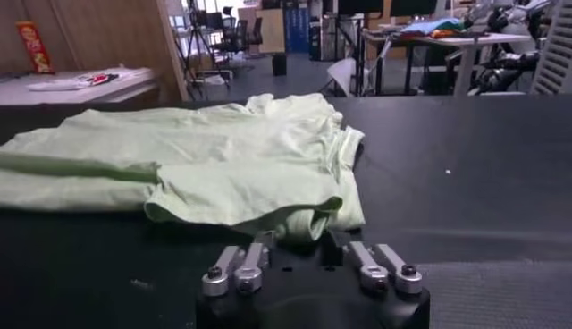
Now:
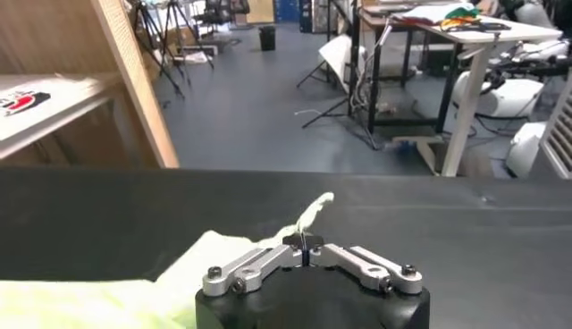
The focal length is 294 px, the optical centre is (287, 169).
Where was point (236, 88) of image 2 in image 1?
hidden
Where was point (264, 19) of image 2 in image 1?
[276, 49]
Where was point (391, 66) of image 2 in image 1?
[394, 87]
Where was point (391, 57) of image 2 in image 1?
[394, 79]
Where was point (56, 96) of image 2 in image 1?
[122, 76]
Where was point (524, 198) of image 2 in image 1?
[466, 100]
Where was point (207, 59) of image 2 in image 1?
[224, 81]
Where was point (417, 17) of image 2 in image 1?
[412, 30]
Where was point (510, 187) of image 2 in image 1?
[459, 97]
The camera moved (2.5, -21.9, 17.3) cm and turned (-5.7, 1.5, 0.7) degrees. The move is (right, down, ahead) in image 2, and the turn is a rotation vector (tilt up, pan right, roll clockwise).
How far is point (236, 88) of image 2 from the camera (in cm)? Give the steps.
Match in image 1: hidden, so can't triangulate
Depth ≈ 328.3 cm
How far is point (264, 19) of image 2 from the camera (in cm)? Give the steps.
Match in image 1: (276, 49)
Lens distortion: small
Corrected for the turn = (276, 49) rotated by (5.7, -1.5, -0.7) degrees = (266, 13)
Disparity in y = 13 − 19 = -6 px, too small to triangulate
Depth ≈ 696.4 cm
